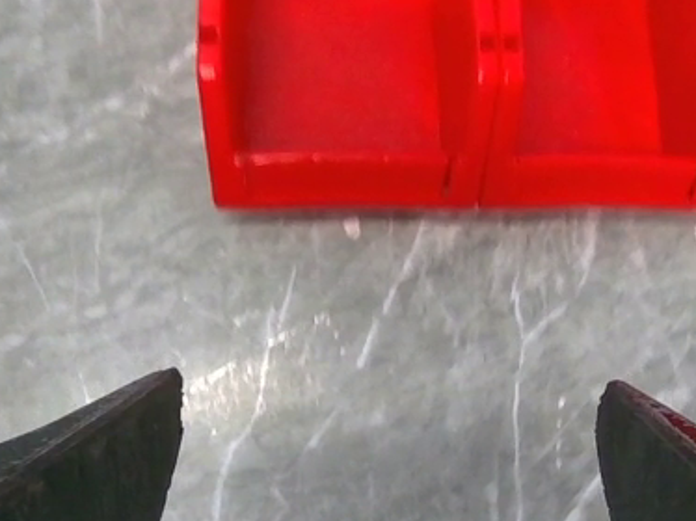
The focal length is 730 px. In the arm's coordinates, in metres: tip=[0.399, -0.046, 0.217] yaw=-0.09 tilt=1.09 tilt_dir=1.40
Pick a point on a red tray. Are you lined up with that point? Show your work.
Red tray: at (445, 30)
Spot straight below the gripper: (343, 428)
Offset right in the image ≈ 0.042 m
Offset up in the image ≈ 0.192 m
Image right, in the arm's axes = (cos(yaw), sin(yaw)) = (cos(-0.09), sin(-0.09)) = (0.996, -0.090)
Image up, in the arm's axes = (-sin(yaw), cos(yaw)) = (0.090, 0.996)
Move = offset right × image right + offset up × image up = 0.042 × (0.996, -0.090) + 0.192 × (0.090, 0.996) = (0.059, 0.187) m
New position = tip + move = (0.399, -0.046) + (0.059, 0.187) = (0.458, 0.141) m
Length of the move = √(0.059² + 0.187²) = 0.196 m
Lined up (within 0.02 m)? 0.196 ≥ 0.02, so no
